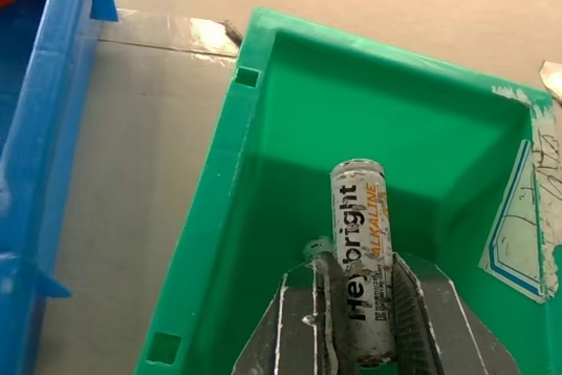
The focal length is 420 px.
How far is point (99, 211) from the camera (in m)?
0.183
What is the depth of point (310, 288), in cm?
7.8
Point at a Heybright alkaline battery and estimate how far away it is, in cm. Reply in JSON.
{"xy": [362, 259], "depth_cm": 9.5}
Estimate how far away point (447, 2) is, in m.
0.308
